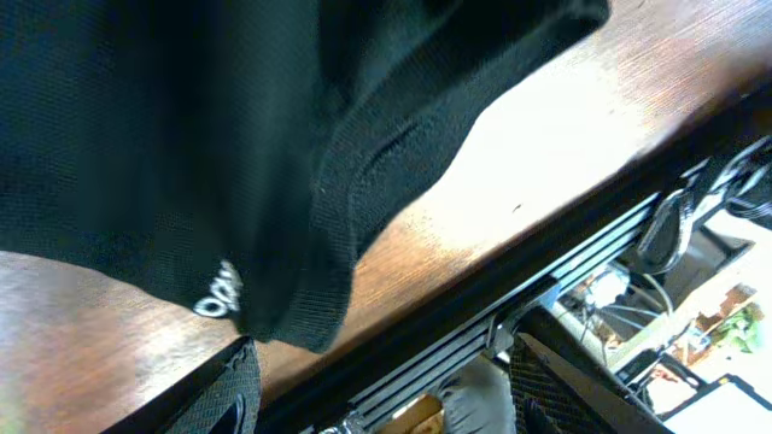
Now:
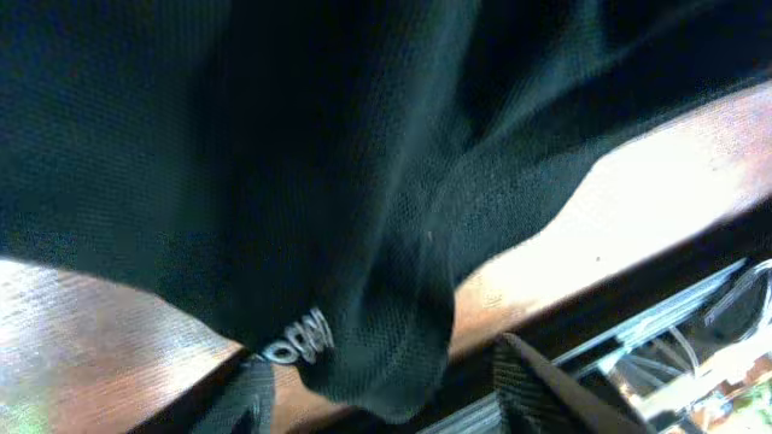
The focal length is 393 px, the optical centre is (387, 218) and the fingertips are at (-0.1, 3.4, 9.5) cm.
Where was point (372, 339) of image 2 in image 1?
[274, 279]
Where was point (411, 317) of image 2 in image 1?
[308, 257]
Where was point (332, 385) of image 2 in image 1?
[251, 322]
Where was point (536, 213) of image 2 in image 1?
[430, 165]
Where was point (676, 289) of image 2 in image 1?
[602, 226]
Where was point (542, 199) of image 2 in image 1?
[432, 151]
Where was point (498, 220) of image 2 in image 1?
[396, 173]
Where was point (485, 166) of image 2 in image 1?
[363, 127]
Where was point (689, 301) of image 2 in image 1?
[620, 236]
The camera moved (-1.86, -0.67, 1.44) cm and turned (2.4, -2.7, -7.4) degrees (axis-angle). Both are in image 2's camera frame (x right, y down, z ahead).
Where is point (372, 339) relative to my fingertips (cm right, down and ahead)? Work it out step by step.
Same point in image 1: (274, 279)
Lens distortion: small
Corrected for the turn = (274, 279) rotated by (-2.4, 2.7, 7.4) degrees = (285, 281)
Shift in x = 285 − 372 = -87 px
Pixels from centre = 285 − 387 = -102 px
Depth = (focal length × move right − pixels from centre × move ahead) ÷ shift = (393 × (-1.86) − (-102) × 1.44) ÷ (-87) = (-730.98 − (-146.88)) ÷ (-87) = -584.1 ÷ (-87) = 6.7 cm
Right of the camera = (x − centre x) × depth ÷ focal length = (372 − 387) × 6.7 ÷ 393 = -0.3 cm
Down from the camera = (y − centre y) × depth ÷ focal length = (339 − 218) × 6.7 ÷ 393 = 2.1 cm
From the fingertips = (right, down, depth) − fingertips = (-0.3, 2.1, 6.7) − (-0.1, 3.4, 9.5) = (-0.2, -1.3, -2.8) cm
Between the fingers? no
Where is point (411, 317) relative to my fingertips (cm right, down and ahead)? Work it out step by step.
Same point in image 1: (308, 257)
Lens distortion: small
Corrected for the turn = (308, 257) rotated by (-2.4, 2.7, 7.4) degrees = (321, 264)
Shift in x = 321 − 411 = -90 px
Pixels from centre = 321 − 387 = -66 px
Depth = (focal length × move right − pixels from centre × move ahead) ÷ shift = (393 × (-1.86) − (-66) × 1.44) ÷ (-90) = (-730.98 − (-95.04)) ÷ (-90) = -635.94 ÷ (-90) = 7.1 cm
Right of the camera = (x − centre x) × depth ÷ focal length = (411 − 387) × 7.1 ÷ 393 = 0.4 cm
Down from the camera = (y − centre y) × depth ÷ focal length = (317 − 218) × 7.1 ÷ 393 = 1.8 cm
From the fingertips = (right, down, depth) − fingertips = (0.4, 1.8, 7.1) − (-0.1, 3.4, 9.5) = (0.5, -1.6, -2.4) cm
Between the fingers? no
